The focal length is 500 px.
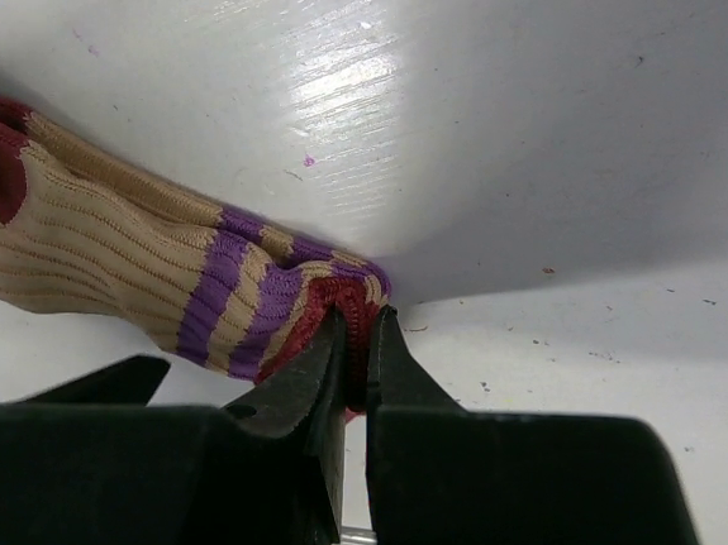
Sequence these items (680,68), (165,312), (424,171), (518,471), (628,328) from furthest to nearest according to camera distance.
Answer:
(165,312)
(628,328)
(424,171)
(680,68)
(518,471)

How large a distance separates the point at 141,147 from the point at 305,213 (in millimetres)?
47

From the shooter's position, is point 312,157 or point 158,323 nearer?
point 312,157

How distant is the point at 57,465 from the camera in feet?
0.11

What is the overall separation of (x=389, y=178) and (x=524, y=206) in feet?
0.11

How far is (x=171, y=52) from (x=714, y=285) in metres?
0.14

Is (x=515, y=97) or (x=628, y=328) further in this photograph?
(x=628, y=328)

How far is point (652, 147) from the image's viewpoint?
96 millimetres

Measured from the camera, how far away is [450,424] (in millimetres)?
33

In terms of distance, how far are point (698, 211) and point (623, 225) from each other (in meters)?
0.01

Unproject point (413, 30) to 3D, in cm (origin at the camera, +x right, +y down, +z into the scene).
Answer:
(0.9, -4.6, 9.2)

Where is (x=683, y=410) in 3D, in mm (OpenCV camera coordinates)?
(103, 44, 156)

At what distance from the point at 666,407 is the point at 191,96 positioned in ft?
0.55

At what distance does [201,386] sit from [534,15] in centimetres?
21.3

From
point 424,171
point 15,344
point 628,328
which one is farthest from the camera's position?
point 15,344

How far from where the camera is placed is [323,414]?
0.07 metres

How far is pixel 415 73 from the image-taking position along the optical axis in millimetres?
98

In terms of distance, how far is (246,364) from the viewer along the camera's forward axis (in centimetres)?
18.2

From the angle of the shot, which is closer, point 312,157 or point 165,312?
point 312,157

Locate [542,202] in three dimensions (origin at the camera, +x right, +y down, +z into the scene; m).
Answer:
(0.041, -0.016, 0.113)

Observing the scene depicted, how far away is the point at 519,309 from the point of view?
141 mm

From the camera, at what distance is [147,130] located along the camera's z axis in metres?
0.13

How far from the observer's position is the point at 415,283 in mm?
144
